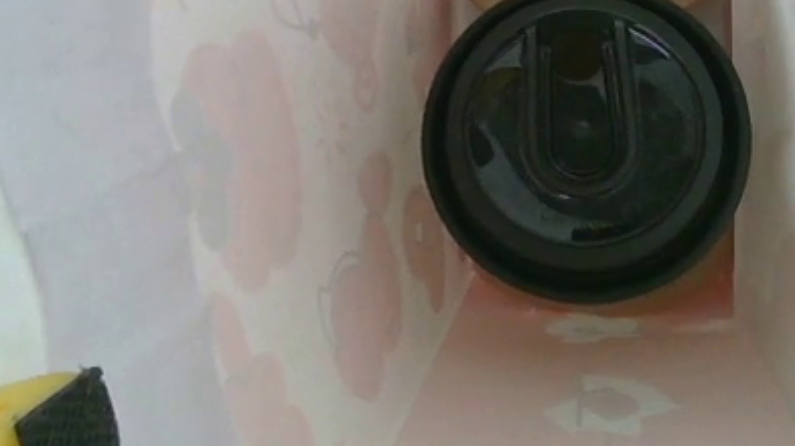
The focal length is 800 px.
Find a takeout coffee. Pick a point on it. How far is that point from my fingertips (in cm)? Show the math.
Where the fingertips would meet: at (481, 410), depth ≈ 9.3 cm
Takeout coffee: at (585, 138), depth ≈ 20.4 cm
Ahead = object depth − fingertip depth = 20.4 − 9.3 = 11.1 cm
Right of the fingertips ≈ 2.8 cm
Down from the fingertips ≈ -2.8 cm
Distance = √(ahead² + right² + down²) = √(11.1² + 2.8² + (-2.8)²) = 11.8 cm
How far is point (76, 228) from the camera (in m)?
0.118
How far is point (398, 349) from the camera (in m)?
0.229
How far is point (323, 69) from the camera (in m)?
0.206
